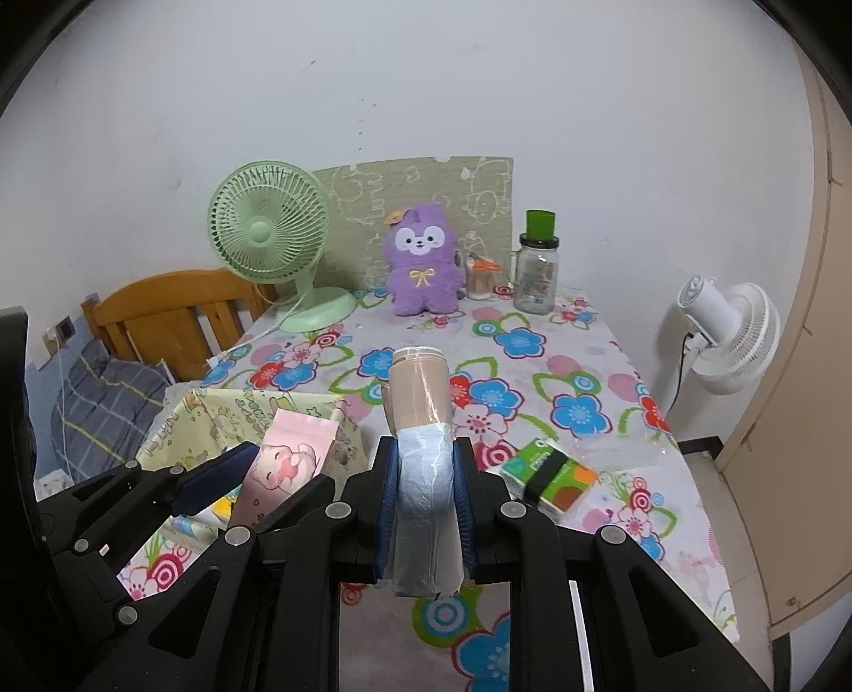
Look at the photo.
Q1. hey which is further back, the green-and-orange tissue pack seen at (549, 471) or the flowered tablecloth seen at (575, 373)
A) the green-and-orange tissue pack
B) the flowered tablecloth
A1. B

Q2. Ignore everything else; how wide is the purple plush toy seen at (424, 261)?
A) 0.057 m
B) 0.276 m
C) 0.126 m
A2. C

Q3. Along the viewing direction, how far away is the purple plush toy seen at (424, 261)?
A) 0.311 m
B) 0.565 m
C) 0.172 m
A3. B

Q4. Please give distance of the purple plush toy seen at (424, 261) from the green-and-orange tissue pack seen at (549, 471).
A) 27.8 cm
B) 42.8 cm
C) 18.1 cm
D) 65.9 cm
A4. B

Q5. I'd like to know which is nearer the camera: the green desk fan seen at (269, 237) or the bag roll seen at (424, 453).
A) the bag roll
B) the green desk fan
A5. A

